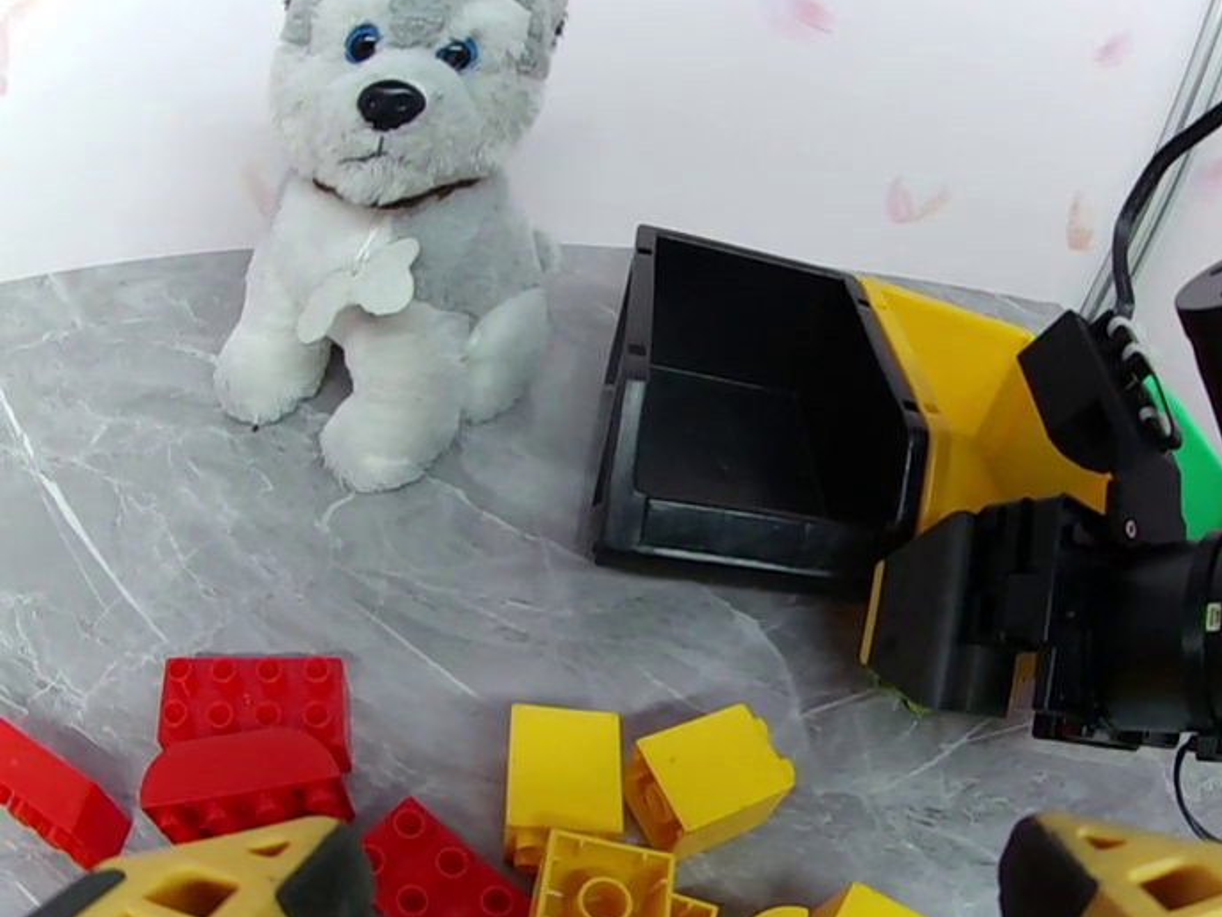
Compared with the black bin seen at <766, 436>, the yellow brick seen at <565, 750> is, in distance from the camera, closer.
The black bin seen at <766, 436> lies, in relation to the yellow brick seen at <565, 750>, on the right side of it in the image.
To place the husky plush seen at <402, 256> at the black bin seen at <766, 436>, the robot would have to move it horizontally to the right in the image.
